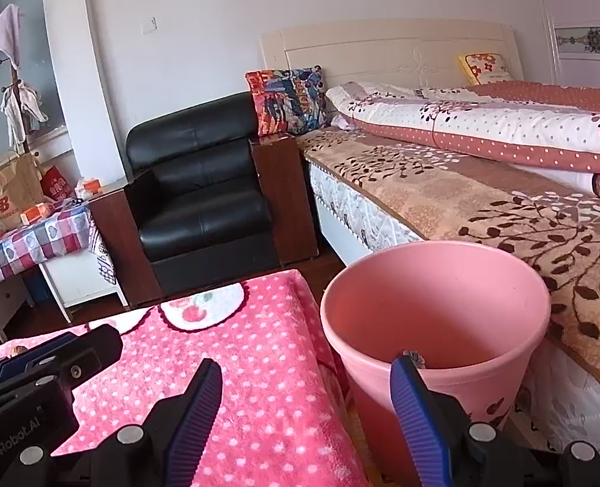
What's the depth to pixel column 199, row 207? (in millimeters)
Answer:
around 1468 millimeters
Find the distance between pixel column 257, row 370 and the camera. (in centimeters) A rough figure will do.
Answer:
around 32 centimeters
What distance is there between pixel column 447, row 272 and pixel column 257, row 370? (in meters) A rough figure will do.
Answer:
around 0.25 meters
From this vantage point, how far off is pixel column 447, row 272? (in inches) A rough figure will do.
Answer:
around 16 inches
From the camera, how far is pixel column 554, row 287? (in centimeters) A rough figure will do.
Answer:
around 32 centimeters
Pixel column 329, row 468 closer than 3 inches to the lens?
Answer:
nope
